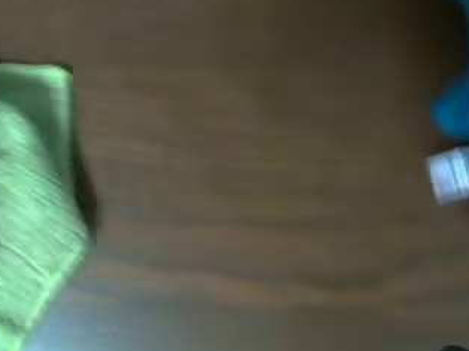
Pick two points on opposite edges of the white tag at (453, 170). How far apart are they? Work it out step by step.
Physical span ≈ 2.9 cm
Edge pixels: (449, 149), (460, 200)
Apparent span = √((460 - 449)² + (200 - 149)²) = 52 px
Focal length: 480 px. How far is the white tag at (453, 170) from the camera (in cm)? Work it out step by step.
Distance = focal length · physical span / apparent span = 480 · 2.9 / 52 = 26.8 cm
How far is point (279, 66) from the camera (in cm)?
25.8
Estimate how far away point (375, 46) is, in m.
0.257
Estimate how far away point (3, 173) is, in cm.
26.0
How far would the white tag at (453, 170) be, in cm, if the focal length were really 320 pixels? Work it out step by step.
Distance = focal length · physical span / apparent span = 320 · 2.9 / 52 = 17.8 cm
